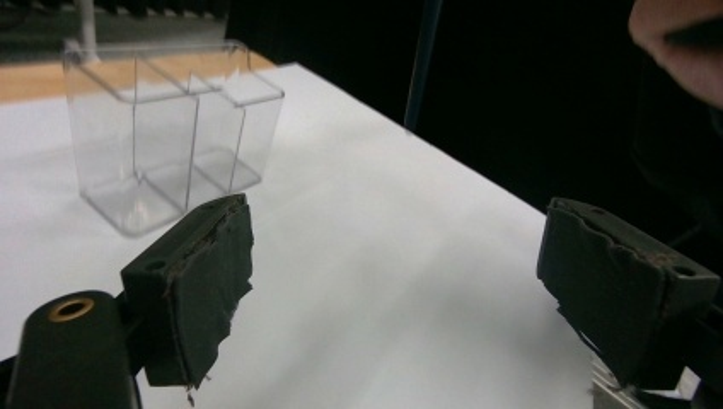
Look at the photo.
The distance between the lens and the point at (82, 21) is 1.414m.
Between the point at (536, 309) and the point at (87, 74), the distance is 0.376m.
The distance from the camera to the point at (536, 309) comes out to 0.340m.
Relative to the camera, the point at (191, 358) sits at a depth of 0.069m.
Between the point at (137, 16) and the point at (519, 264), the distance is 2.478m.
